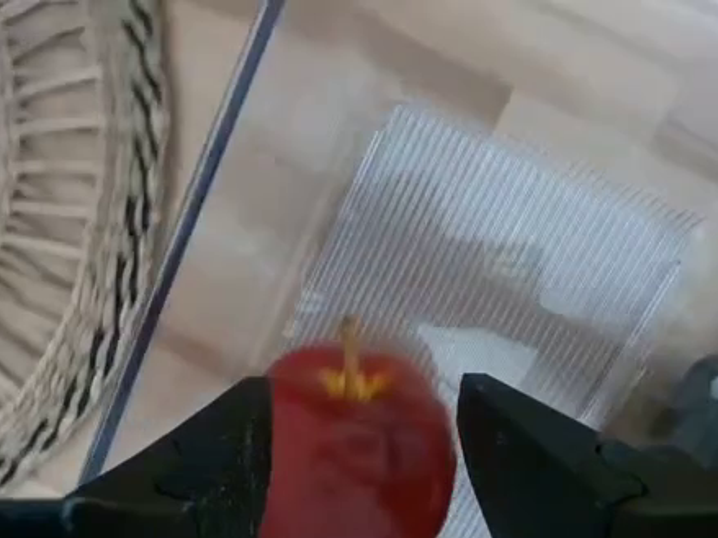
How much farther forward along the gripper's pointing direction is the small red fruit at pixel 352,450 than the fingertips in metres?
0.019
Check the wrist cam and decide if the hand goes up or down to aim at the small red fruit at pixel 352,450.
down
Estimate how far the small red fruit at pixel 352,450 sits to the left or right of the gripper tips. (in metres) Use signs: + is right.
-0.003
